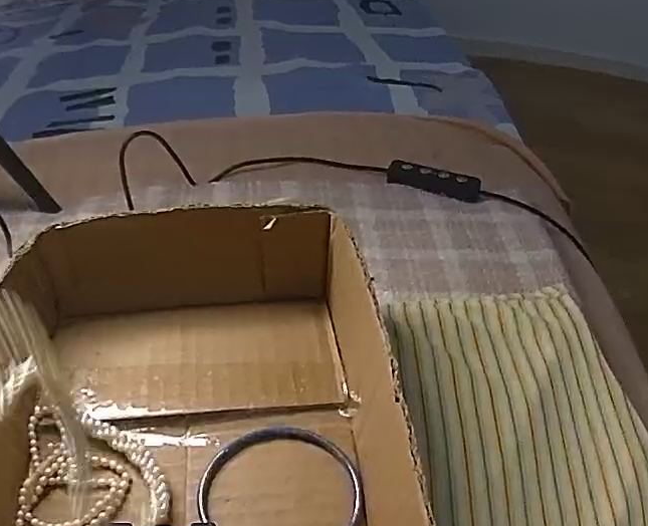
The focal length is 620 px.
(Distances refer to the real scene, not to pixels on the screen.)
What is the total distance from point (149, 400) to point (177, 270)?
7.4cm

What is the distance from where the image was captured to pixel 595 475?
26.5cm

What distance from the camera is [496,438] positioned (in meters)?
0.279

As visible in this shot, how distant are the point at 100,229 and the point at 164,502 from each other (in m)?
0.143

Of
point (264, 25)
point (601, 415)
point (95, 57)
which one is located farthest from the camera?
point (264, 25)

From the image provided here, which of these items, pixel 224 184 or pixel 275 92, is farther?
pixel 275 92

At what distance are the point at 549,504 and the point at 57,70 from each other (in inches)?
27.92

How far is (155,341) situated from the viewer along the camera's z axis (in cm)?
31.4

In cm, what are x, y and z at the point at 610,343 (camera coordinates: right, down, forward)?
(18.1, 4.0, 35.5)

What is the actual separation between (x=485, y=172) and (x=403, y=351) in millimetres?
217

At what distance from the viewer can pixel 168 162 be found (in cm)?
47.4

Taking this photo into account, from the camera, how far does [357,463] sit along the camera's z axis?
26.4 cm

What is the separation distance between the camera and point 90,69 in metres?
0.696

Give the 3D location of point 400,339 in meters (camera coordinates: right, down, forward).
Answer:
(0.041, 0.039, 0.324)

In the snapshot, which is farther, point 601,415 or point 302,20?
point 302,20

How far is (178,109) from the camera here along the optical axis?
0.582 m

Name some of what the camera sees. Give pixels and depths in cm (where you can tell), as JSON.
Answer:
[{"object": "dark bangle", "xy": [279, 499]}, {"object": "pearl necklace", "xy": [63, 479]}, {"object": "open cardboard box", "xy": [360, 278], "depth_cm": 27.8}]

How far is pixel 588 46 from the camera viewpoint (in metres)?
1.619
